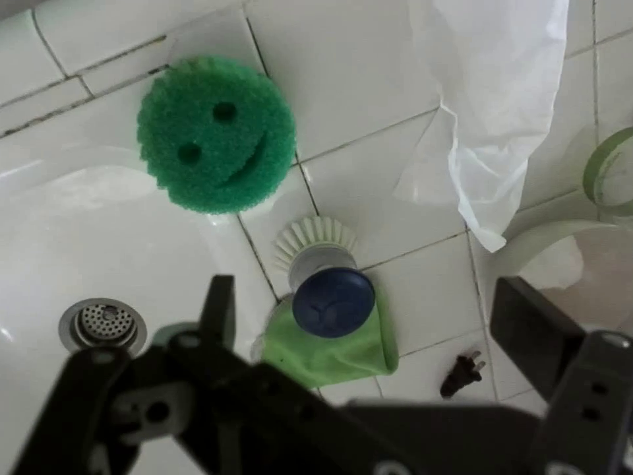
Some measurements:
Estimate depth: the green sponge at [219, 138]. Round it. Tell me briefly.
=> The camera is separated from the green sponge at [219, 138] by 30 cm.
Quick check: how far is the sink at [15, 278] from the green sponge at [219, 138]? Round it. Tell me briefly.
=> The distance of the sink at [15, 278] from the green sponge at [219, 138] is about 42 cm.
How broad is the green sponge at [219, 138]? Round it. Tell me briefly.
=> Side to side, the width of the green sponge at [219, 138] is about 9 cm.
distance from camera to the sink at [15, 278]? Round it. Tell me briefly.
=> The z-distance from the camera to the sink at [15, 278] is 59 cm.
